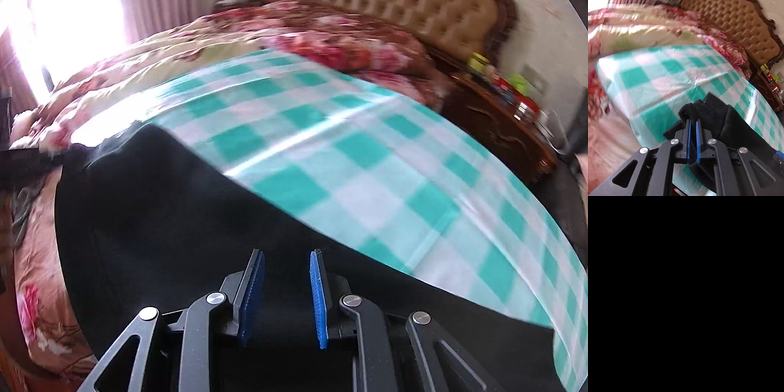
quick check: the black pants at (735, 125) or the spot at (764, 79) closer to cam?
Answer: the black pants at (735, 125)
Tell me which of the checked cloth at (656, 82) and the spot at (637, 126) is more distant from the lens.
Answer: the checked cloth at (656, 82)
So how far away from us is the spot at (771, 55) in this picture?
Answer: 89.1 centimeters
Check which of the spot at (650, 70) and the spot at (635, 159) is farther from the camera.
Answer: the spot at (650, 70)
